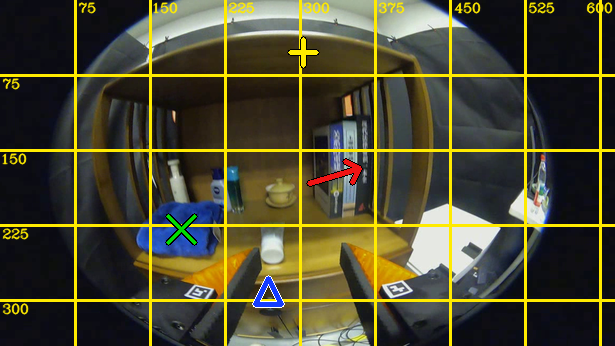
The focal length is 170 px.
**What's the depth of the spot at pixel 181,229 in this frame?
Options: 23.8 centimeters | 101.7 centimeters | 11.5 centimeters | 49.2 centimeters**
23.8 centimeters

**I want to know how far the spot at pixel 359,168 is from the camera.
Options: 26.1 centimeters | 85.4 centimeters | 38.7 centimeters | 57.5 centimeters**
38.7 centimeters

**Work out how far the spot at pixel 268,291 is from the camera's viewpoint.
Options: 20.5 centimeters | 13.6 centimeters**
20.5 centimeters

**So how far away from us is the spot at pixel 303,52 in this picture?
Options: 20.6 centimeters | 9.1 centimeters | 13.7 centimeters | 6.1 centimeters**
20.6 centimeters

